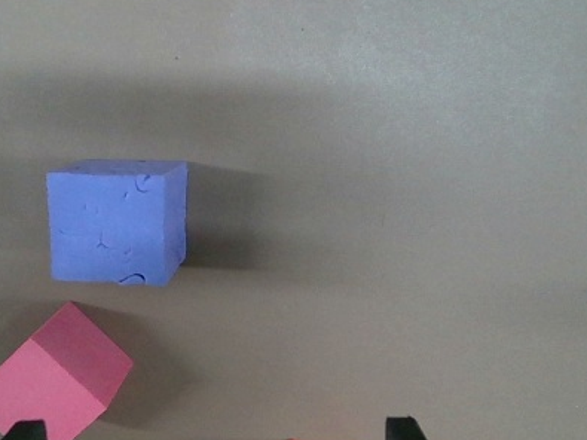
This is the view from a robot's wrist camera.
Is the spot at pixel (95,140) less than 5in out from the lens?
no
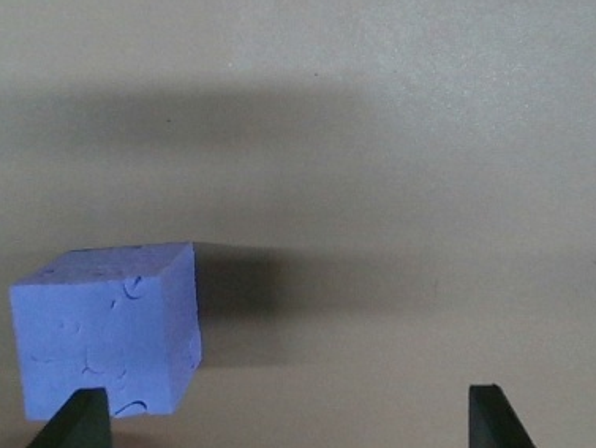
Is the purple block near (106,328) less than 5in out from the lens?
no
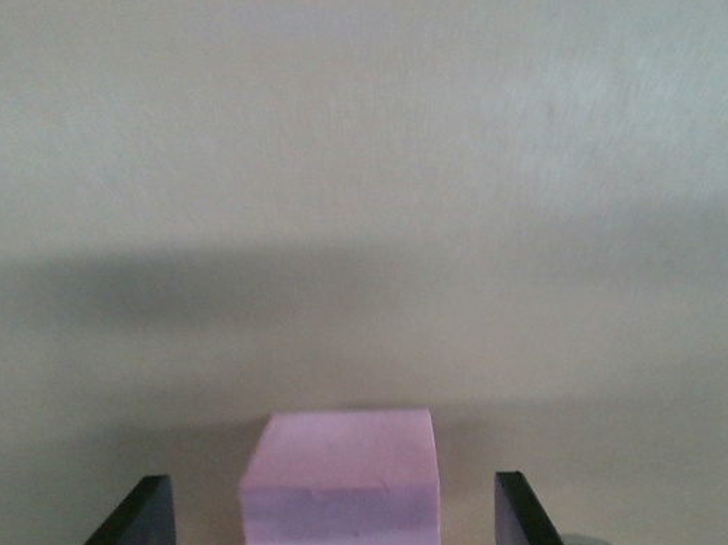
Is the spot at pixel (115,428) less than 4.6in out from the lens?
no
